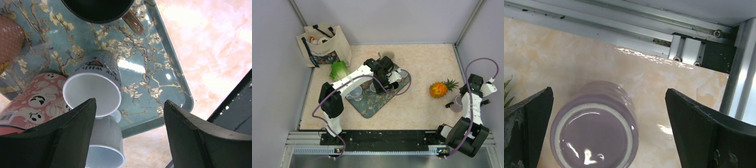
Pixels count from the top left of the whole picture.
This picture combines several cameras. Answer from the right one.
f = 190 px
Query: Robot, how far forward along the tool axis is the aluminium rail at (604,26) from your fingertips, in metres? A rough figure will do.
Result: About 0.13 metres.
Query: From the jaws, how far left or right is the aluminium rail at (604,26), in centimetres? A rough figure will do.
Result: Left: 1 centimetre.
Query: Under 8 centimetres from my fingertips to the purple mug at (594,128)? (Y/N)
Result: Y.
